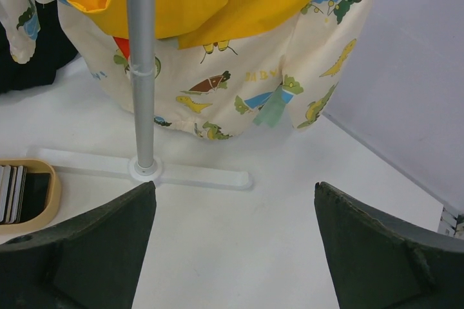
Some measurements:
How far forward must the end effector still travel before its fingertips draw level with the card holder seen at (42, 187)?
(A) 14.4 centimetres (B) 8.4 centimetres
A
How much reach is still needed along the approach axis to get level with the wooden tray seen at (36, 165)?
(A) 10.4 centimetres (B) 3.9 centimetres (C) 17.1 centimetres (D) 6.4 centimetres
C
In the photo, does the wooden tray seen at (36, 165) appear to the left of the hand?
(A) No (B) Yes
B
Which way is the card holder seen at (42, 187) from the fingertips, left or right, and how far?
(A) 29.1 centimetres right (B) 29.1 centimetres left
B
